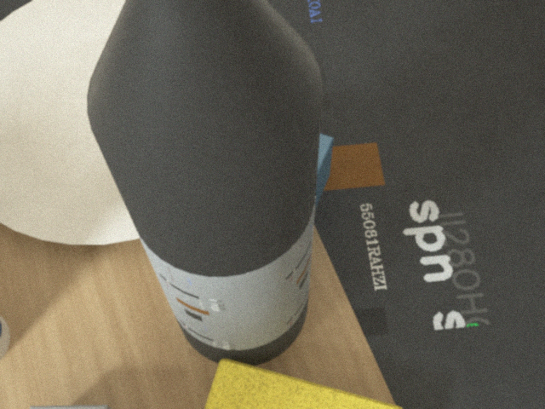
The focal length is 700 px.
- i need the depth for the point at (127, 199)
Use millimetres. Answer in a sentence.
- Its depth is about 274 millimetres.
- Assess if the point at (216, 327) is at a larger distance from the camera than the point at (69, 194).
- no
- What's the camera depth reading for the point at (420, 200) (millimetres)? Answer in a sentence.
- That's 498 millimetres.
